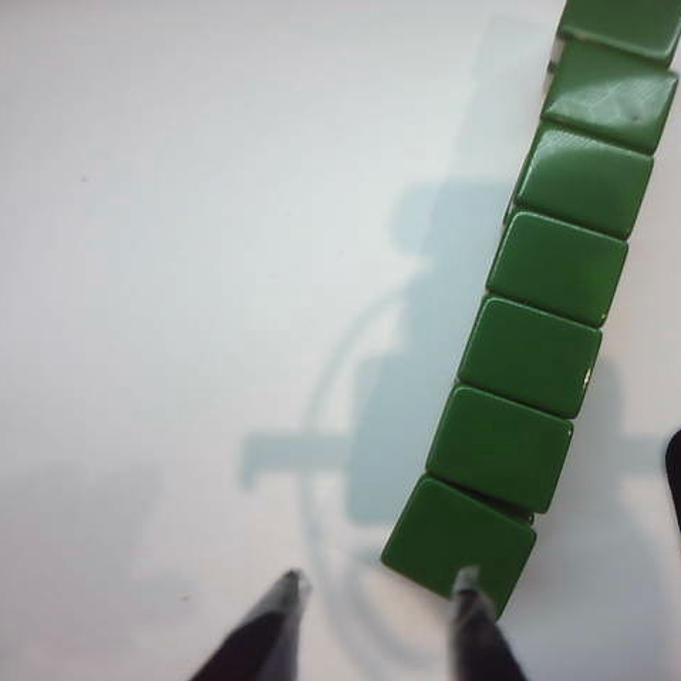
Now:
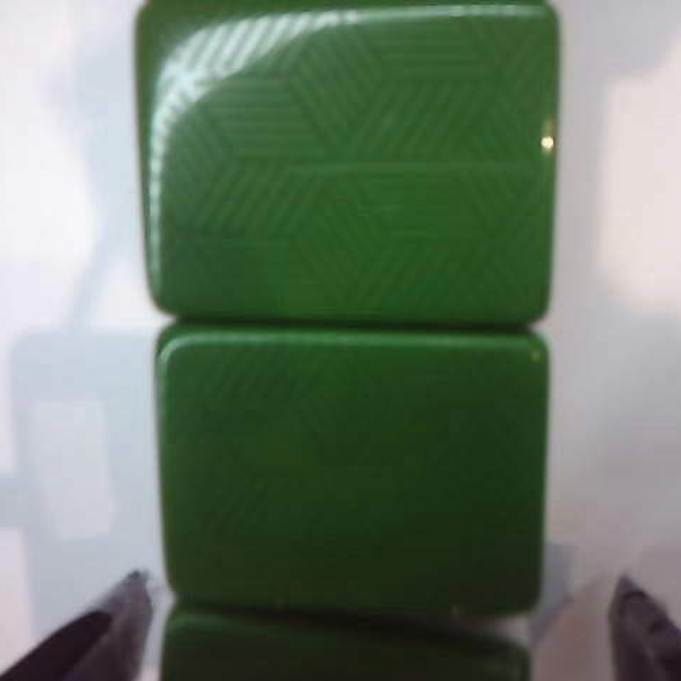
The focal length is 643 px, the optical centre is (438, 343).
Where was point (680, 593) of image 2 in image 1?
[589, 581]
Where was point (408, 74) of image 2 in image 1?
[557, 334]
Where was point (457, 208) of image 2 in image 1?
[560, 374]
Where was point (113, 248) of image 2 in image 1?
[395, 348]
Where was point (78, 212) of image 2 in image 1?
[388, 330]
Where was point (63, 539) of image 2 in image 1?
[318, 465]
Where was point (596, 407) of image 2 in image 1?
[574, 480]
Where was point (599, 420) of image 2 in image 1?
[574, 486]
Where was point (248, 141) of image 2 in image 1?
[506, 336]
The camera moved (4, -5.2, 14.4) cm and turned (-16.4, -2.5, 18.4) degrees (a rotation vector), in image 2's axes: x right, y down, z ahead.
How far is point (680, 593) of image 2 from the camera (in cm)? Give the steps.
In image 1: (589, 581)
Lens distortion: small
Corrected for the turn = (589, 581) rotated by (16.4, 2.5, -18.4) degrees = (647, 331)
Shift in y = 331 - 593 = -262 px
Pixels from centre = 331 - 343 = -12 px
Depth = (focal length * move down - pixels from centre * move ahead) / shift = (643 * (-5.2) - (-12) * 14.4) / (-262) = (-3343.6 - (-172.8)) / (-262) = -3170.8 / (-262) = 12.1 cm
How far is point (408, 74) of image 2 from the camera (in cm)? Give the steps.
In image 1: (557, 334)
Lens distortion: small
Corrected for the turn = (557, 334) rotated by (16.4, 2.5, -18.4) degrees = (553, 101)
Shift in x = 553 - 408 = 145 px
Pixels from centre = 553 - 438 = 115 px
Depth = (focal length * move right - pixels from centre * move ahead) / shift = (643 * 4 - 115 * 14.4) / 145 = (2572 - 1656) / 145 = 916 / 145 = 6.3 cm
